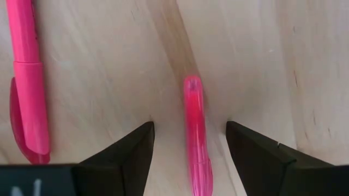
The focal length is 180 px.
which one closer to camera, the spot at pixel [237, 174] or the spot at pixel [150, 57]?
the spot at pixel [150, 57]
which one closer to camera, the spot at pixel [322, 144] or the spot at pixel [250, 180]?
the spot at pixel [250, 180]
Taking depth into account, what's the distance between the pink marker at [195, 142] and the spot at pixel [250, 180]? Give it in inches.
roughly 1.2 inches
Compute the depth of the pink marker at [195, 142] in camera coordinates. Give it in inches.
roughly 3.8 inches
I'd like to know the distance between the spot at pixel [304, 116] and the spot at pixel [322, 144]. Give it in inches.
roughly 1.0 inches
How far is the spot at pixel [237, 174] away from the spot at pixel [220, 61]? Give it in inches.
roughly 2.8 inches
